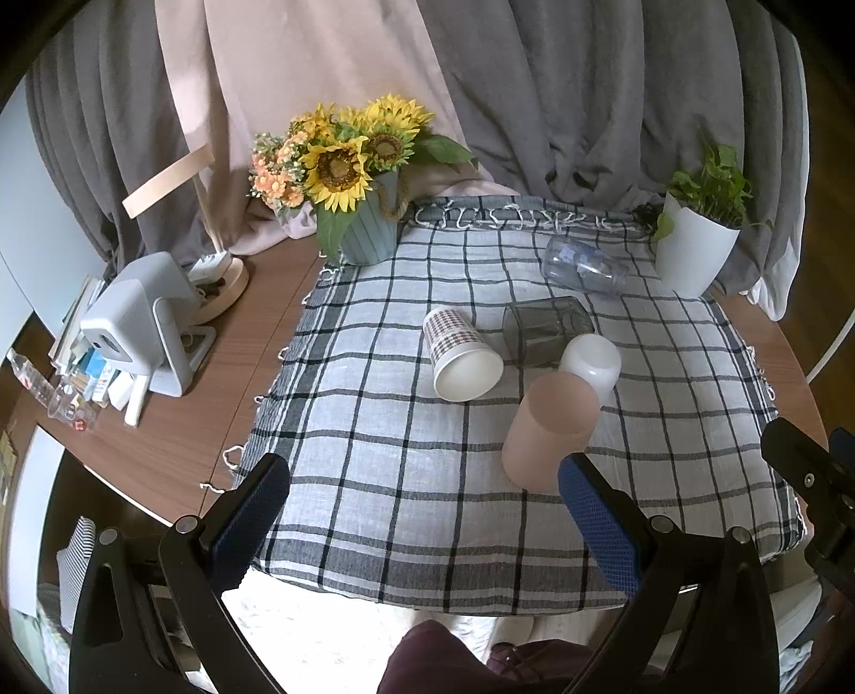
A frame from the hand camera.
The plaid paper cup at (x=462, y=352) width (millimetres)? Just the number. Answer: 61
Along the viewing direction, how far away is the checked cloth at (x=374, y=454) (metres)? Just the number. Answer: 0.327
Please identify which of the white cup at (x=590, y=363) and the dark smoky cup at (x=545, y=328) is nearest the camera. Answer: white cup
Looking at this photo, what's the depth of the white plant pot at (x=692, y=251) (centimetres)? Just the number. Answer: 35.6
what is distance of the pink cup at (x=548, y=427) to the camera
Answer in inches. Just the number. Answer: 8.4
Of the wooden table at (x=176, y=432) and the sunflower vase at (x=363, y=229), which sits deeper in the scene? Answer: sunflower vase
